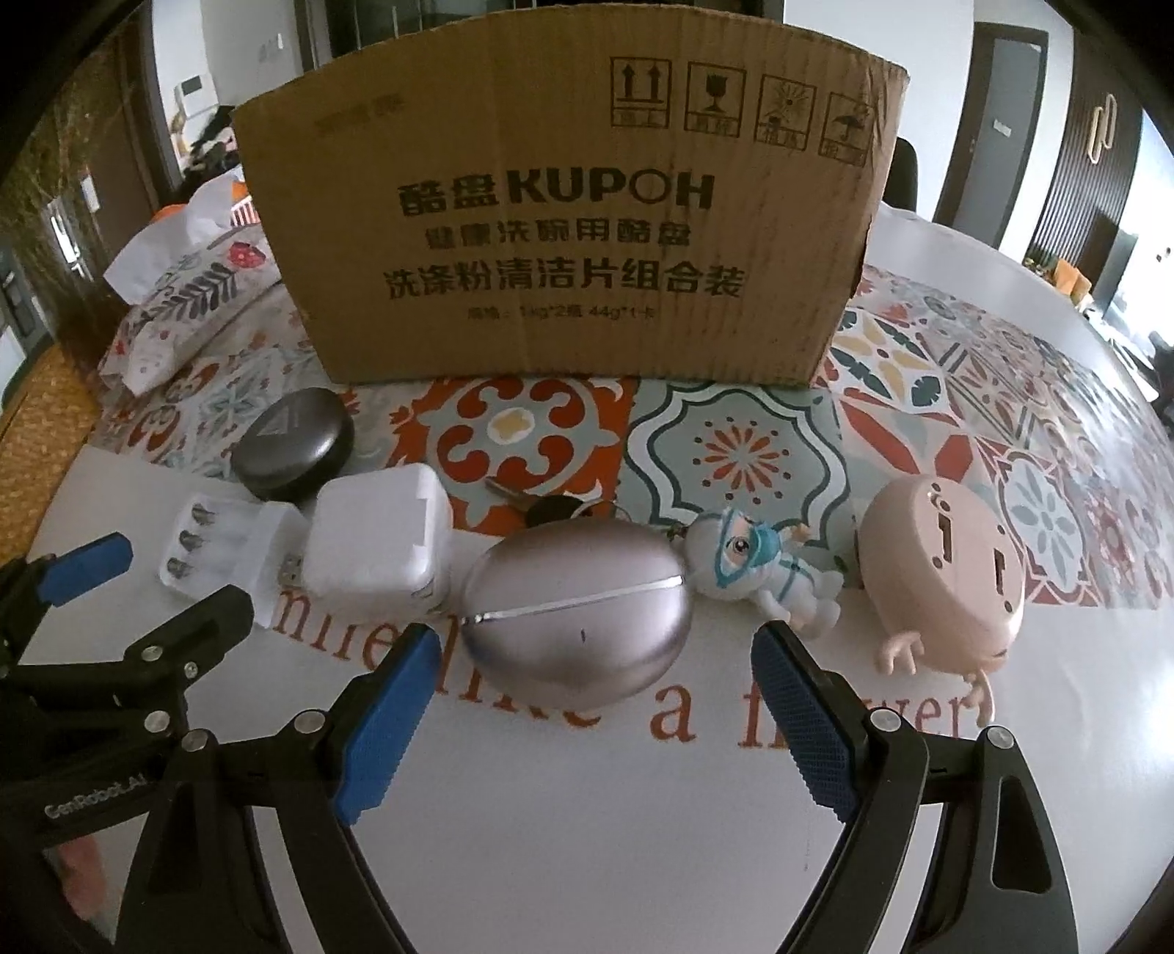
If you had to point to where the pale pink round toy is, would you point left or right of centre? Return JSON.

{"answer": "right"}

Reading the objects left to right like words in a sentence, does the key near <547, 503> come before or after the pale pink round toy? Return JSON.

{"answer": "before"}

